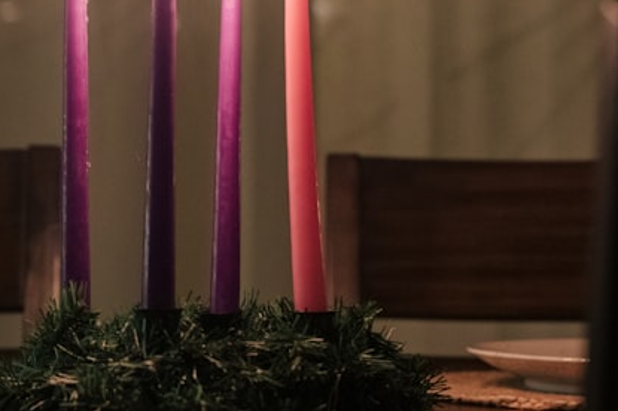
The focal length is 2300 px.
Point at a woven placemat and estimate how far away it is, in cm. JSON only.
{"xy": [502, 392], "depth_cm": 173.4}
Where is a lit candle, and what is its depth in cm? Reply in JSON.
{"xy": [161, 112], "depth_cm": 141.3}
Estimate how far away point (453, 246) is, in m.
2.230
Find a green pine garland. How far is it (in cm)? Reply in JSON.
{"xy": [201, 374], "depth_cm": 145.7}
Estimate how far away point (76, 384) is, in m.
1.458
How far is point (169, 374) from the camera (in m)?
1.451
